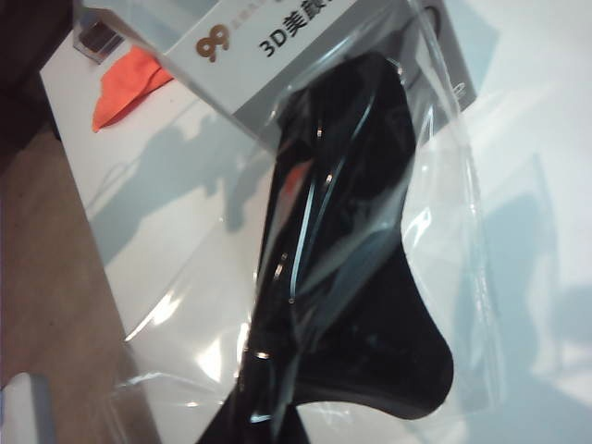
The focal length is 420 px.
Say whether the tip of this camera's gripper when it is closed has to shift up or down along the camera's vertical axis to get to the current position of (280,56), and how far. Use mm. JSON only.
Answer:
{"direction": "up", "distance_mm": 114}

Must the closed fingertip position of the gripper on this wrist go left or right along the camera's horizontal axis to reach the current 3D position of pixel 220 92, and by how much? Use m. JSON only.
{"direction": "left", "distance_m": 0.030}

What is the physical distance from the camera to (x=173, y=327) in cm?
35.7

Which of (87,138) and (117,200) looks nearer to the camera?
(117,200)

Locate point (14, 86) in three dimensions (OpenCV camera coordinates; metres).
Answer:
(-1.585, -0.741, 2.324)

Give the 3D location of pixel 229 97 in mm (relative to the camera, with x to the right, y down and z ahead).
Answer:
(-35, -60, 205)

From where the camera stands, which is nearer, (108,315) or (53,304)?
(108,315)

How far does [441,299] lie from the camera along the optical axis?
22.8cm

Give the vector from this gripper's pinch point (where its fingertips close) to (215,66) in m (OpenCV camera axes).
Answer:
(-0.030, -0.107, 0.096)

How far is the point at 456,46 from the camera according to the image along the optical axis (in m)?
0.234

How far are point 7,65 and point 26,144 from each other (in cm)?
63.2

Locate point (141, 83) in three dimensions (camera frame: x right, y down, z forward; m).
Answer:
(-0.197, -0.170, 0.524)

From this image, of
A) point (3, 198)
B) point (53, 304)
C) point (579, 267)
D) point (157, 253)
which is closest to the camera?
point (579, 267)

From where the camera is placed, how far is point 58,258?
2.076 meters

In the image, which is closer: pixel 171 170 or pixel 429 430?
pixel 429 430

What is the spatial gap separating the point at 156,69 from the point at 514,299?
1.535 ft

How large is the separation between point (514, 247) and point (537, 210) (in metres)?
0.024

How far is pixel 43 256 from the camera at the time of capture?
216.8cm

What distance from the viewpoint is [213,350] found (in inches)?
12.79

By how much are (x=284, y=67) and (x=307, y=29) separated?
0.065ft

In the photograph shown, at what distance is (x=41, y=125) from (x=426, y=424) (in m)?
2.993

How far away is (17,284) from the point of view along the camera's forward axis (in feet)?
7.300

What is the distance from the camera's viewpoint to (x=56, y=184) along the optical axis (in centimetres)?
237.0

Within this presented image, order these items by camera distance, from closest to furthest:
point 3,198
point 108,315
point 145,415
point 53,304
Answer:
point 145,415
point 108,315
point 53,304
point 3,198

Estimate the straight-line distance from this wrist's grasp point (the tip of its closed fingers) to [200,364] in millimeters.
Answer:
251

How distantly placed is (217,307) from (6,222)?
282.9 centimetres

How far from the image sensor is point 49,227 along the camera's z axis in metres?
2.241
